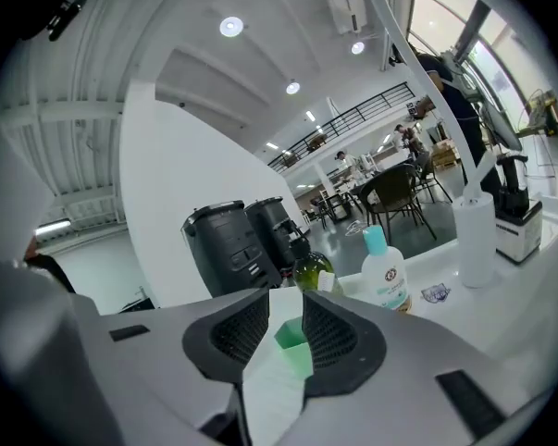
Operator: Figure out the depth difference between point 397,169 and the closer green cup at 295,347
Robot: 0.66 metres
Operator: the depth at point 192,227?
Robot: 1.00 metres
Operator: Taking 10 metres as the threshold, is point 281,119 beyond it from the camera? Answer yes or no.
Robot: no
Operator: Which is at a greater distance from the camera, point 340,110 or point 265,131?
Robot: point 265,131
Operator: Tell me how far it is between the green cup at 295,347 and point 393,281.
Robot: 0.15 metres
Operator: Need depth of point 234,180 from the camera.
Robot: 2.16 metres
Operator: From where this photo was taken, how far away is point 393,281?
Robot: 0.13 metres
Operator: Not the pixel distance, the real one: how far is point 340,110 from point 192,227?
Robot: 6.03 metres
